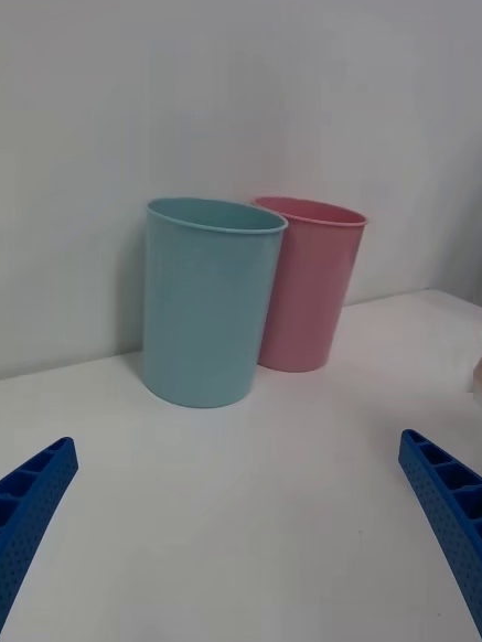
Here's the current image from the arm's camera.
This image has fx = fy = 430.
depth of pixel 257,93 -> 579 mm
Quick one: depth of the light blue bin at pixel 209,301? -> 457 mm
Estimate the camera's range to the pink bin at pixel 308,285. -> 564 mm
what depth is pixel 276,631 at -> 290 mm
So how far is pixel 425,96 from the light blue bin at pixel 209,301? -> 625 mm
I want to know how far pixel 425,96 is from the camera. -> 782 mm
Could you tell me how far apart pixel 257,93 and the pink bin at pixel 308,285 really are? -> 267 mm
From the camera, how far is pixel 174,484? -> 396 mm
